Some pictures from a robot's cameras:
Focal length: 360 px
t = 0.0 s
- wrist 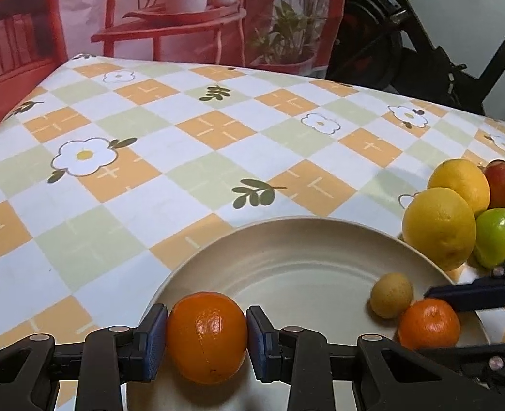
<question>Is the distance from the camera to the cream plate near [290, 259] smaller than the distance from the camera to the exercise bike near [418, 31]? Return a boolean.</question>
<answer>true</answer>
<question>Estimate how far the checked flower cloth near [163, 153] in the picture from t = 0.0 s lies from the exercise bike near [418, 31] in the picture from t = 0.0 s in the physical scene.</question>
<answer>125.4 cm</answer>
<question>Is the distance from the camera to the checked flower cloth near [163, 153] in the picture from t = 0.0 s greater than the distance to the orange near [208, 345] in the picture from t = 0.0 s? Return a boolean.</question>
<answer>true</answer>
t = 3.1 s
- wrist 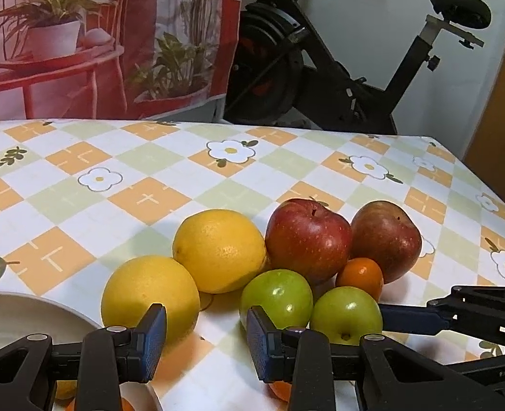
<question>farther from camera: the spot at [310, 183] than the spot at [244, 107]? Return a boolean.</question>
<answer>false</answer>
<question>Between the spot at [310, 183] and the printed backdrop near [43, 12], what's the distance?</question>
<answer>69.9 cm</answer>
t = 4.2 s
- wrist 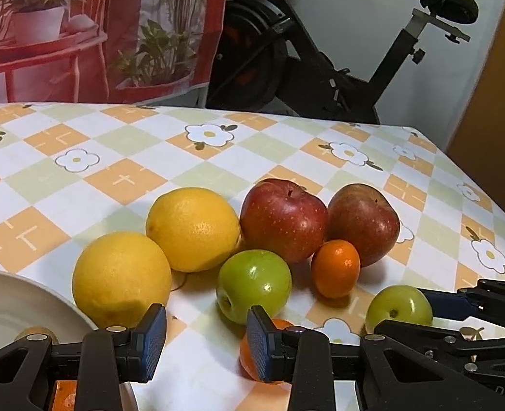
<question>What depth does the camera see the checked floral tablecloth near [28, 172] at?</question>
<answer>29.0 cm</answer>
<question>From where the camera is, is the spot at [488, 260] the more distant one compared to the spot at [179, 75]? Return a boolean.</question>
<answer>false</answer>
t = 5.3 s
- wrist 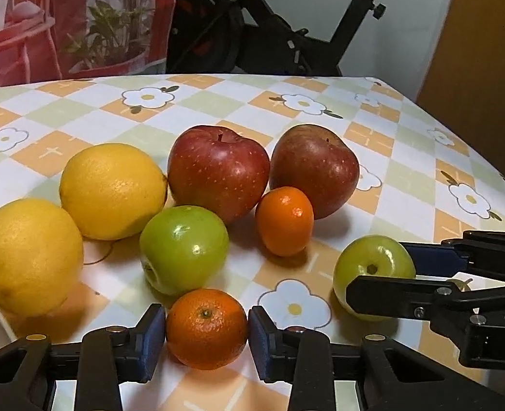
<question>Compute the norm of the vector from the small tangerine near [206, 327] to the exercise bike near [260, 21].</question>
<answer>122.8 cm</answer>
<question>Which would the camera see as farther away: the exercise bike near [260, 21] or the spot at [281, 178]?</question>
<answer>the exercise bike near [260, 21]</answer>
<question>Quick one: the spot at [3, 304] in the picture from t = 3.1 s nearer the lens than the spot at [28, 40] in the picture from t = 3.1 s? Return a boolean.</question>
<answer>true</answer>
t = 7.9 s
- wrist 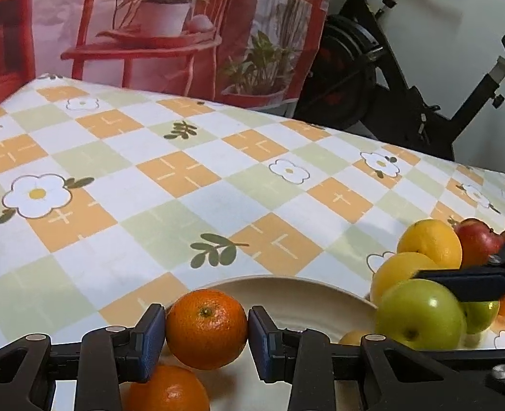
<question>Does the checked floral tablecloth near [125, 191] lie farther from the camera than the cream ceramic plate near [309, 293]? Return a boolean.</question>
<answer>true</answer>
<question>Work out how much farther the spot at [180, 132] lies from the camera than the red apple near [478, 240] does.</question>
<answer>10.4 cm</answer>
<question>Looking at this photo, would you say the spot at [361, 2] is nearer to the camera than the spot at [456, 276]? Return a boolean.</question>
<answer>false</answer>
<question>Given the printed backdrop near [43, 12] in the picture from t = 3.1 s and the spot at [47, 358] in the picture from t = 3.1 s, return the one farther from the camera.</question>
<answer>the printed backdrop near [43, 12] in the picture from t = 3.1 s</answer>
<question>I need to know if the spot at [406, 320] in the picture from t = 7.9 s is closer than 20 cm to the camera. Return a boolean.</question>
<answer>true</answer>
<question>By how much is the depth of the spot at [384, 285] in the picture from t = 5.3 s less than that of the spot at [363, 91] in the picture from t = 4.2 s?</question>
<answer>100.6 cm</answer>
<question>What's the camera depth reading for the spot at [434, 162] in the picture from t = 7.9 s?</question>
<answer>52.8 cm</answer>
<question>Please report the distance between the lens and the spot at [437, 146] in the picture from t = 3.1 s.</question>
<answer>60.8 cm</answer>
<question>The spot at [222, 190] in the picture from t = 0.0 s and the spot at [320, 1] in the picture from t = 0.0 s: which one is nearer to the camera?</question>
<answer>the spot at [222, 190] in the picture from t = 0.0 s</answer>
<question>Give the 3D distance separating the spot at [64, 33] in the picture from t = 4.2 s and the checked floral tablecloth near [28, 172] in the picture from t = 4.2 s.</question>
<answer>63.7 cm</answer>
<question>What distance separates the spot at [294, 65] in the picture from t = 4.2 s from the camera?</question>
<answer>127.9 cm</answer>
